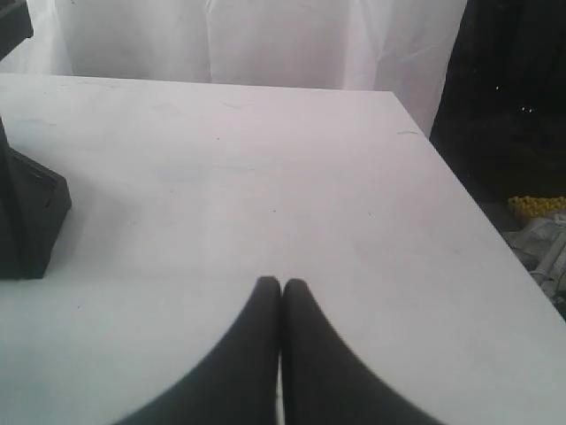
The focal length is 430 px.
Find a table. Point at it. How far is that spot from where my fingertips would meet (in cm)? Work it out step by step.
Where the fingertips would meet: at (279, 309), depth ≈ 12.0 cm
Table: at (266, 177), depth ≈ 48.1 cm
Ahead = object depth − fingertip depth = 48.1 − 12.0 = 36.1 cm
Right of the fingertips ≈ -1.6 cm
Down from the fingertips ≈ -5.0 cm
Distance = √(ahead² + right² + down²) = √(36.1² + (-1.6)² + (-5.0)²) = 36.5 cm
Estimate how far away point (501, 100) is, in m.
2.060
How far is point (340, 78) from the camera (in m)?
0.793
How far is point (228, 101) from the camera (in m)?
0.653
